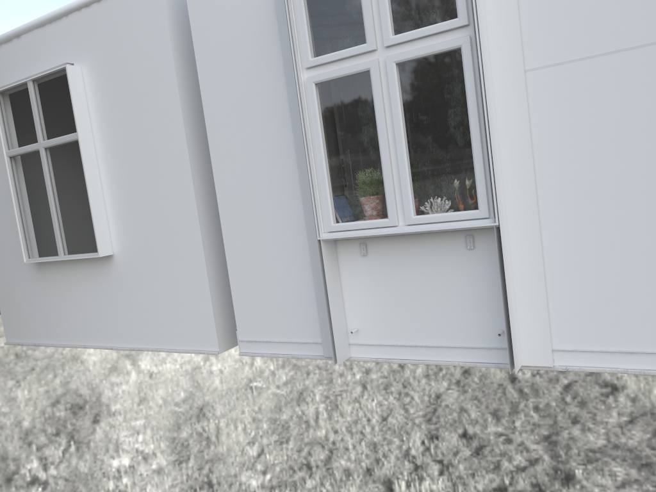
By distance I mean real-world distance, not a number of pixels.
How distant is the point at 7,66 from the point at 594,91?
477 cm

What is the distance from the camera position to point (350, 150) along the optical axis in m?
3.31

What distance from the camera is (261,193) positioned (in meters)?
3.82

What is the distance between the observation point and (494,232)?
3075mm

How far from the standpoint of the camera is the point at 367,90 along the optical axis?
3.20m

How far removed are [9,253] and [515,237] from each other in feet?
15.4

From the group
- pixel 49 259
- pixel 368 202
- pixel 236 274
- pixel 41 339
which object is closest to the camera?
pixel 368 202

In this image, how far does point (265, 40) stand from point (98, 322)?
284 centimetres

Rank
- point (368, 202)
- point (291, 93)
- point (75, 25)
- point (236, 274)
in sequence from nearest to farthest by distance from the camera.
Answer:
1. point (368, 202)
2. point (291, 93)
3. point (236, 274)
4. point (75, 25)

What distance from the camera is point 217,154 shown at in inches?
156

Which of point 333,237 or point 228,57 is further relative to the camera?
point 228,57

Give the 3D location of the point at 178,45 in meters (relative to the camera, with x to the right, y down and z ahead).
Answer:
(-1.08, -1.42, 4.08)

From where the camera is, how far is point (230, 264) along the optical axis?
160 inches

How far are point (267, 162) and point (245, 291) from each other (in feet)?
3.07

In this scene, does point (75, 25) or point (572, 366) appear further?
point (75, 25)

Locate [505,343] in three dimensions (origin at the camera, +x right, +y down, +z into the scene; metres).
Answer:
(0.98, 0.55, 3.14)

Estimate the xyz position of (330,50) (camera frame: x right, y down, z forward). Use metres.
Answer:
(0.02, -1.11, 3.28)

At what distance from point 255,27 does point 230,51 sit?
0.24m

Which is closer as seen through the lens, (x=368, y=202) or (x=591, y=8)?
(x=591, y=8)

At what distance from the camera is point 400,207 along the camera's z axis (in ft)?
10.5

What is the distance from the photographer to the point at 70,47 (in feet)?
15.0

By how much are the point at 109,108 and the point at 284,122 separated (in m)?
1.66

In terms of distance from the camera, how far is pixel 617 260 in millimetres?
2793
